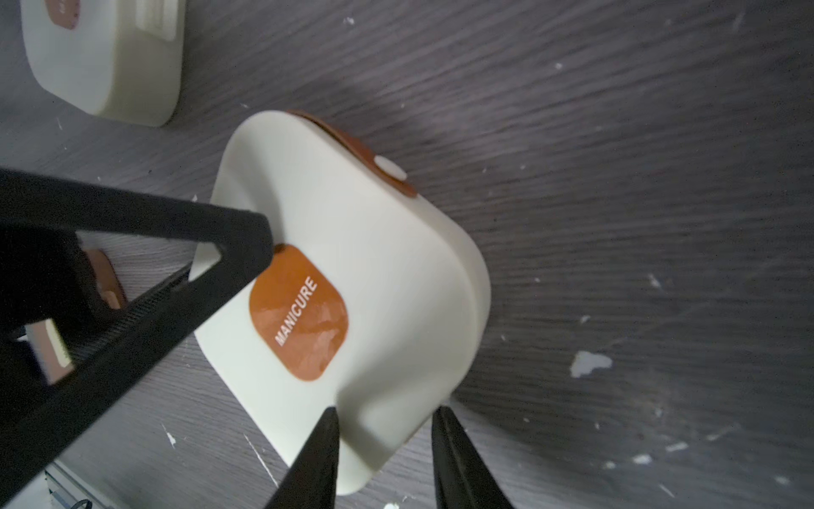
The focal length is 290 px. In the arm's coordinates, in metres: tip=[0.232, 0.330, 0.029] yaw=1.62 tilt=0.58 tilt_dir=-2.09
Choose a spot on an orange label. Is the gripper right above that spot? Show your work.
Orange label: at (298, 310)
Going straight down, the gripper lands at: (399, 418)
Error right in the picture ≈ -0.031 m
Error up in the picture ≈ 0.034 m
Picture right, in the arm's axes = (cos(yaw), sin(yaw)) = (cos(1.62), sin(1.62)) = (-0.049, 0.999)
Picture up, in the arm's axes = (-sin(yaw), cos(yaw)) = (-0.999, -0.049)
Move = error right · picture right + error up · picture up = -0.031 · (-0.049, 0.999) + 0.034 · (-0.999, -0.049) = (-0.032, -0.033) m
Goal = tip + move = (0.232, 0.330) + (-0.032, -0.033) = (0.200, 0.297) m
Distance to move = √((-0.032)² + (-0.033)²) = 0.046 m
Lined up (within 0.02 m)? 0.046 ≥ 0.02, so no
